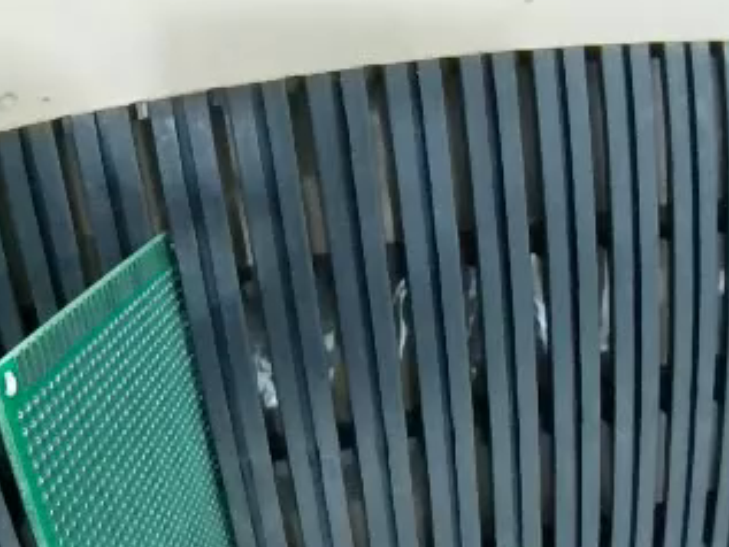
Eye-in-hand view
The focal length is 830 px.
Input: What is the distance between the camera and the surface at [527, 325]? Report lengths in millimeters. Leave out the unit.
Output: 182
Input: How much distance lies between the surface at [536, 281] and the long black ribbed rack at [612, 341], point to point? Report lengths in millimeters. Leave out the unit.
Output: 24
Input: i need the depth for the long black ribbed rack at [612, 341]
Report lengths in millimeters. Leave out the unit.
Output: 188
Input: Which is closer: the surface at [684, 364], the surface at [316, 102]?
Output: surface at [316, 102]
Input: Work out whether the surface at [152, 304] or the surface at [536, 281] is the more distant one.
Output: surface at [536, 281]
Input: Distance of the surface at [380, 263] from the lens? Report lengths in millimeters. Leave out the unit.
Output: 173
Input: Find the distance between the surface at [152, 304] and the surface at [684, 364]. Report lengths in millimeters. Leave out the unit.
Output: 124
